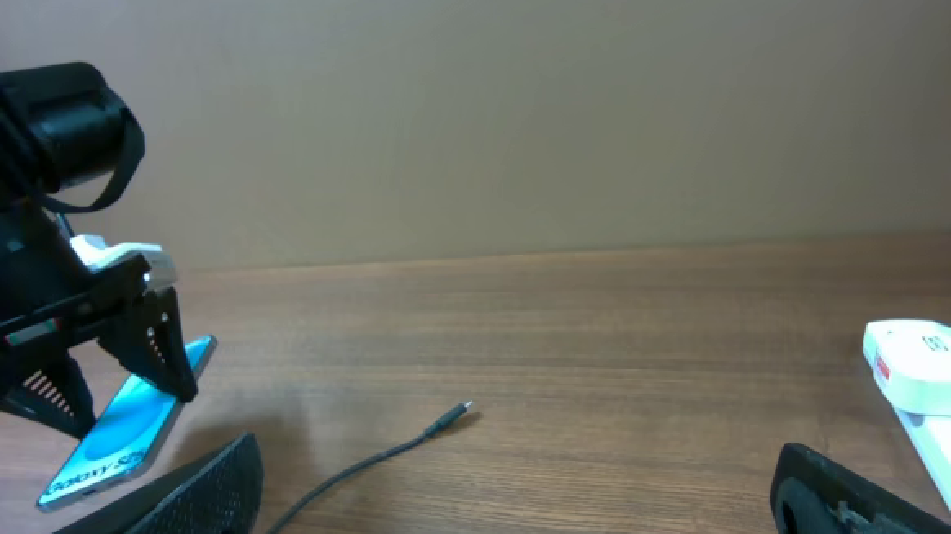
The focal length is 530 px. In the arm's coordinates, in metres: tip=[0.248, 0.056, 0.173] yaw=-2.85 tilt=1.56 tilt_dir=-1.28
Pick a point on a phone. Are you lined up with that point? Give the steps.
Phone: at (115, 454)
Spot straight below the gripper: below the picture
Error right in the picture ≈ -0.268 m
Error up in the picture ≈ 0.169 m
Picture right, in the arm's axes = (cos(yaw), sin(yaw)) = (cos(-2.85), sin(-2.85)) = (-0.958, -0.287)
Picture up, in the arm's axes = (-sin(yaw), cos(yaw)) = (0.287, -0.958)
Move = error right × picture right + error up × picture up = -0.268 × (-0.958, -0.287) + 0.169 × (0.287, -0.958) = (0.305, -0.085) m
Target = tip + move = (0.248, 0.056) + (0.305, -0.085) = (0.553, -0.029) m
Distance to move = √(0.305² + (-0.085)²) = 0.317 m
Lined up (within 0.02 m)? 0.317 ≥ 0.02, so no
